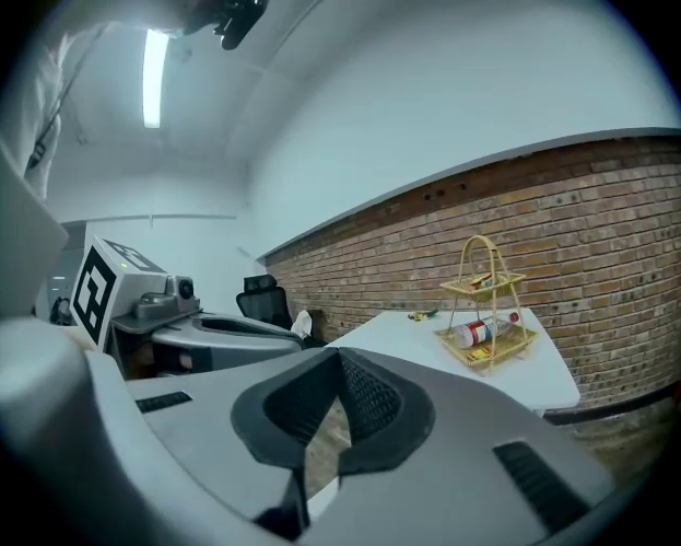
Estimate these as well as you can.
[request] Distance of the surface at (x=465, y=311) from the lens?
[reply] 70.7 cm from the camera.
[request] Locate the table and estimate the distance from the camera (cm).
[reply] (x=468, y=371), 32.6 cm
